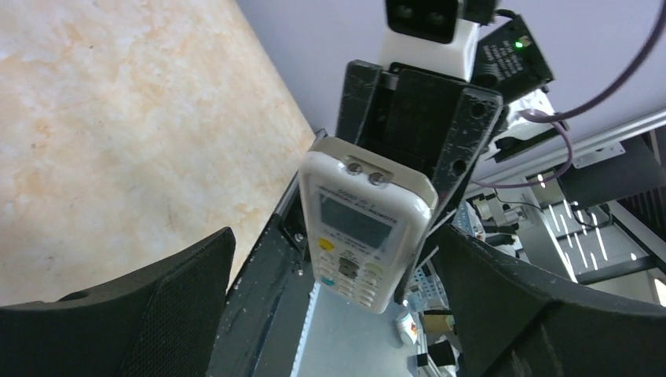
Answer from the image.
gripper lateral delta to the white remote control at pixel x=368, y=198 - 1 cm right
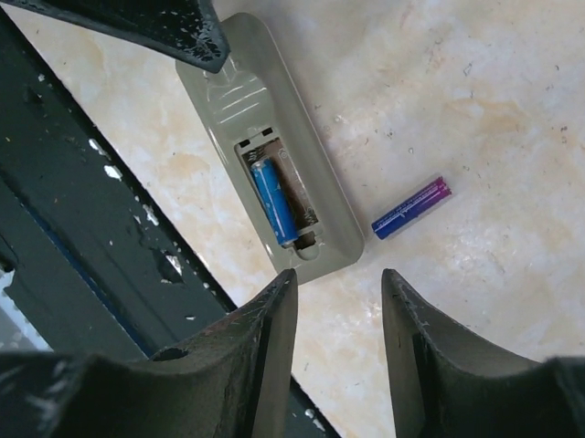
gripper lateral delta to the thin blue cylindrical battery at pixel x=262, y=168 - 4 cm left
